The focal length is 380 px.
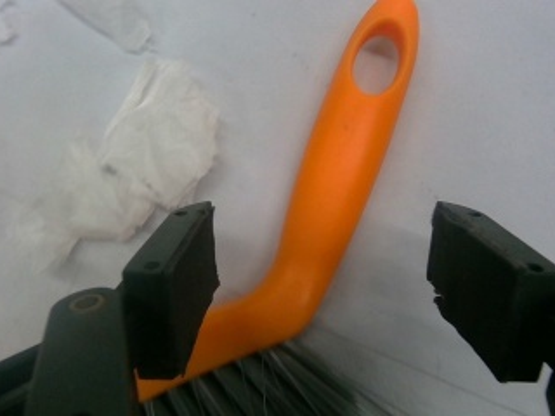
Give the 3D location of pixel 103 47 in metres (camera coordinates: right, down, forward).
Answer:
(-0.065, -0.060, 0.141)

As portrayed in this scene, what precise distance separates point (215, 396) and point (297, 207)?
0.225 ft

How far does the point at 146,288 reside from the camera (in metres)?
0.07

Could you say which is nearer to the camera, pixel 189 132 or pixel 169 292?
pixel 169 292

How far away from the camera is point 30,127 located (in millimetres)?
142

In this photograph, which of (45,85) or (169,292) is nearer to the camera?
(169,292)

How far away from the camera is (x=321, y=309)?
5.12 inches

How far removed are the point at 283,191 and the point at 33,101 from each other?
99mm

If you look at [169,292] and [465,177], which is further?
[465,177]

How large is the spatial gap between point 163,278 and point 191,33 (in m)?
0.10

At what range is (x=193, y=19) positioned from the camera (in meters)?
0.14

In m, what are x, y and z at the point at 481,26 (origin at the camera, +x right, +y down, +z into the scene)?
(0.073, -0.065, 0.131)

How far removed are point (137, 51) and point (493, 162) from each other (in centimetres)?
13.4

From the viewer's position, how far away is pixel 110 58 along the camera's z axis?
141 mm

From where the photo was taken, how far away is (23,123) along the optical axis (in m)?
0.14

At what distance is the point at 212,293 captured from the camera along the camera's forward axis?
0.315ft

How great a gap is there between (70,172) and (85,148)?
0.01m

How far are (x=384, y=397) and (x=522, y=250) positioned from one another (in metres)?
0.08

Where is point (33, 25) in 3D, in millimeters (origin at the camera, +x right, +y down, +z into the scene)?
(-91, -69, 143)

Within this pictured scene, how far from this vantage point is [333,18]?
0.14 m

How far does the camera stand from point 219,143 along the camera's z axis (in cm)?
13.6
